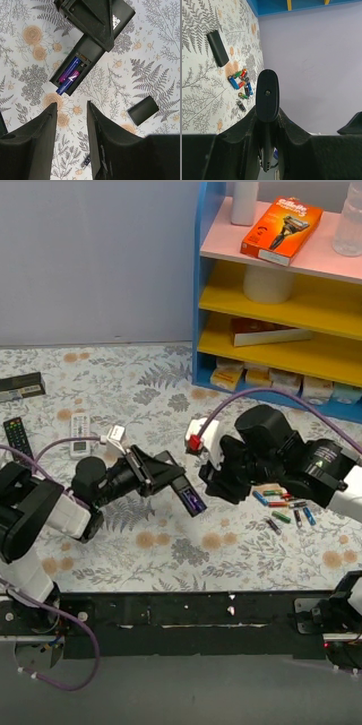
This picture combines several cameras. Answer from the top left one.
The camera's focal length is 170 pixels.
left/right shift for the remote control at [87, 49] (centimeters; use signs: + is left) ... -2.1
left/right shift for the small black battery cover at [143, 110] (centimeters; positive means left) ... -15.1
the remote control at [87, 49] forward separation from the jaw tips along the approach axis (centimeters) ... 10.3
